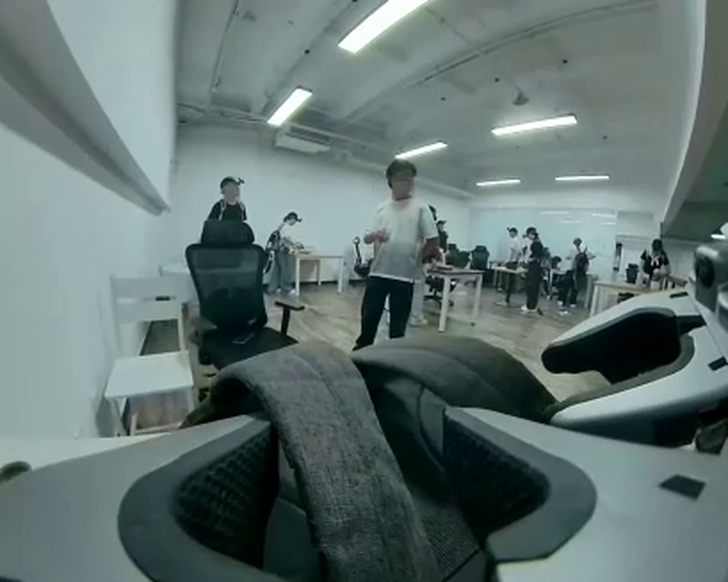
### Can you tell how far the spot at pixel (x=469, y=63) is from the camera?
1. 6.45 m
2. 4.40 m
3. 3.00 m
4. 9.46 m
3.

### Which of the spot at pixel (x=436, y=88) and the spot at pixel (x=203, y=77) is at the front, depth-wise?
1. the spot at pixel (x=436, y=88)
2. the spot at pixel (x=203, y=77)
2.

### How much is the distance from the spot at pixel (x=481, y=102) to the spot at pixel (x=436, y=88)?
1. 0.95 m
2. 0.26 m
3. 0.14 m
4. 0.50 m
1.

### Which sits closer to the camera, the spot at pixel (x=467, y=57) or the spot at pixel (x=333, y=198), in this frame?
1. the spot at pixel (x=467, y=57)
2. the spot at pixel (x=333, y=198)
1.

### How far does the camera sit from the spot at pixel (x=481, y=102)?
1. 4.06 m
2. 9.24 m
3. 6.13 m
1.

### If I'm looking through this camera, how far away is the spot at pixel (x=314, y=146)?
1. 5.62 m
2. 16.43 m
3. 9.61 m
1.

